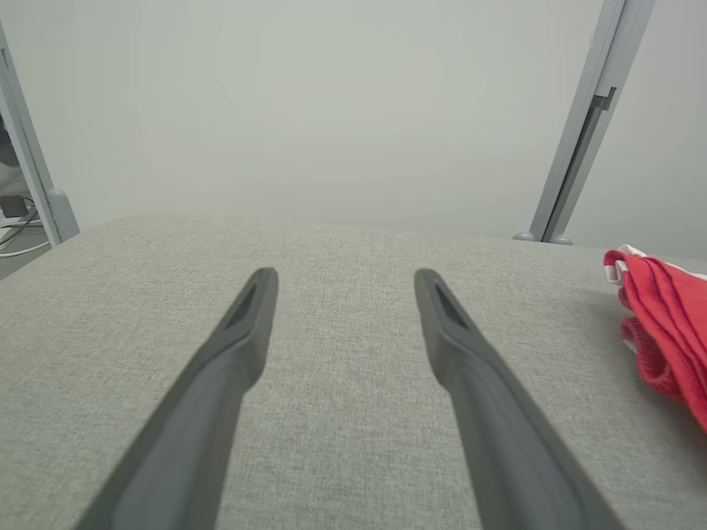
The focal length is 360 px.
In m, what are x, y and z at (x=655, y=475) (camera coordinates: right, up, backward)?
(0.147, -0.103, -0.170)

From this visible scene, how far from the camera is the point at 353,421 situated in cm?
19.1

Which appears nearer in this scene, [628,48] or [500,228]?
[628,48]

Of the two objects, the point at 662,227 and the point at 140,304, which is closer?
the point at 140,304

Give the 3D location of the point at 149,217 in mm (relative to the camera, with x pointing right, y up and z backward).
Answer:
(-246, 57, -431)

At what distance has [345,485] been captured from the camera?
0.542 ft

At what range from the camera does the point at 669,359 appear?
180mm

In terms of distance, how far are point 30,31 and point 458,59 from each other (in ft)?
2.380

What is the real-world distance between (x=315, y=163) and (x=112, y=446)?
1.819ft

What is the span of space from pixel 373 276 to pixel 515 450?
25.2 cm

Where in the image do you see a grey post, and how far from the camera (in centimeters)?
(585,132), 58.1 centimeters

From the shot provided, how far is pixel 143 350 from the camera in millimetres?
230

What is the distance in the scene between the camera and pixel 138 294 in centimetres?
28.0

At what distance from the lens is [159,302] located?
0.892ft

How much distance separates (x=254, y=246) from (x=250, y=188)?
0.384 meters

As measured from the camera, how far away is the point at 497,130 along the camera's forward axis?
58.6 centimetres

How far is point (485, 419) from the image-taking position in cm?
6.5
